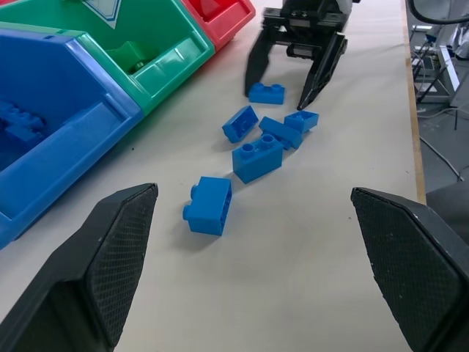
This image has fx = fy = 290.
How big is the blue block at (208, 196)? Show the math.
Actual span ≈ 3.6 cm
Opposite edges: (200, 231), (213, 177)
Span in pixels = √((213 - 200)² + (231 - 177)²) = 56 px
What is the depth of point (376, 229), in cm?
8.6
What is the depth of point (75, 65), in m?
0.204
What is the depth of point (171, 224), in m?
0.180
